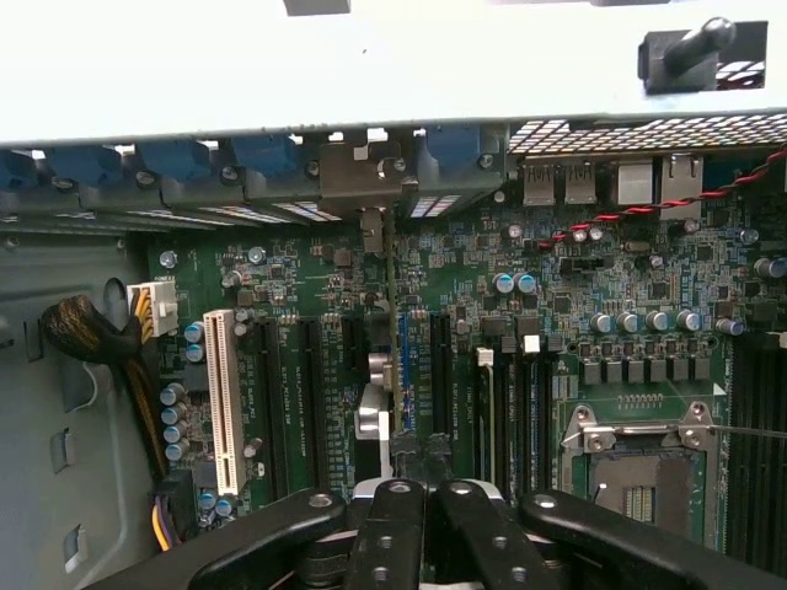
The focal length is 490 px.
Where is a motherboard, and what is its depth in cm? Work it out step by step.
Location: (431, 349)
Opposite edges: (159, 345), (731, 367)
Size in pixels = sqrt((731 - 159)^2 + (367 - 345)^2) = 572 px
Physical size ≈ 27.5 cm
Depth = focal length * physical size / size in pixels = 490 * 27.5 / 572 = 23.6 cm
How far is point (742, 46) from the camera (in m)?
0.074
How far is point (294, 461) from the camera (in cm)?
23.7
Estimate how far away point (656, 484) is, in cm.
23.4
